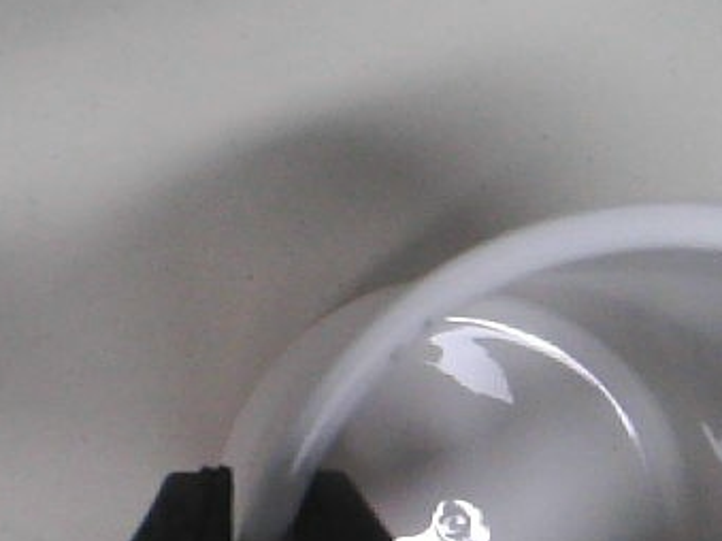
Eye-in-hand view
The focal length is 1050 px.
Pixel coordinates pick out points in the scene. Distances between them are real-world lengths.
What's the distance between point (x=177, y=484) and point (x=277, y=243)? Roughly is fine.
9 centimeters.
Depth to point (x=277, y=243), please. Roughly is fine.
19 centimeters.
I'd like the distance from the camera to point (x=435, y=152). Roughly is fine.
20 centimeters.
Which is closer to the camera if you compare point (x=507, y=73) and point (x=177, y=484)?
Point (x=177, y=484).
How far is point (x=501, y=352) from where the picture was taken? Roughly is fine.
17 centimeters.
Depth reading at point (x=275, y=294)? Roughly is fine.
19 centimeters.
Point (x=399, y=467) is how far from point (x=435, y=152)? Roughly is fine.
6 centimeters.
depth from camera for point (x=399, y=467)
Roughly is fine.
17 centimeters.
